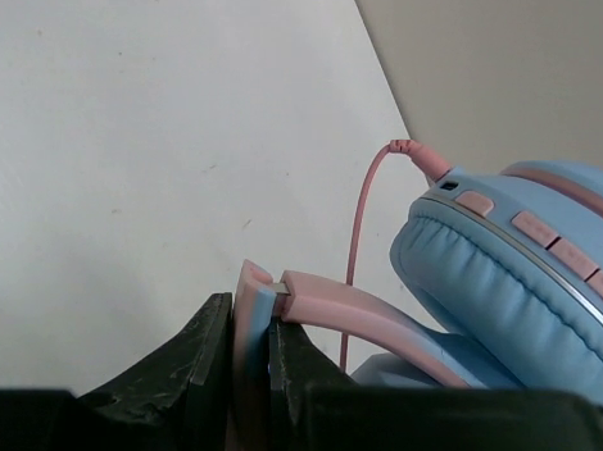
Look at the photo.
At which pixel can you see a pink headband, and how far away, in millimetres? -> (341, 310), 121 mm
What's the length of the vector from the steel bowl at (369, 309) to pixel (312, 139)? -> I can't spot any steel bowl.
